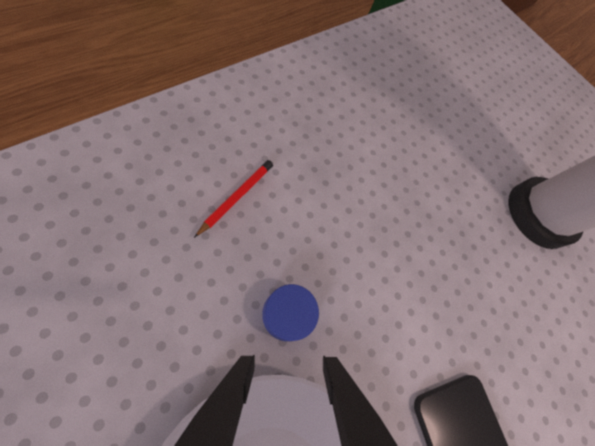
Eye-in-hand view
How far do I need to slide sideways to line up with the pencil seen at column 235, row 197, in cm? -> About 5.2 centimeters left.
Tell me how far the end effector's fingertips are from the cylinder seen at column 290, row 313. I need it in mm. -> approx 111 millimeters
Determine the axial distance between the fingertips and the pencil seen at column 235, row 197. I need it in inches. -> About 5.9 inches, forward only.
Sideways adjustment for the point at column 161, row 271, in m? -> It's 0.108 meters left.
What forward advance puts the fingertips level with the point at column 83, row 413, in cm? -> The point at column 83, row 413 is 7.6 centimeters ahead.
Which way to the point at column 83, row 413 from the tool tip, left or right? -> Should be left.
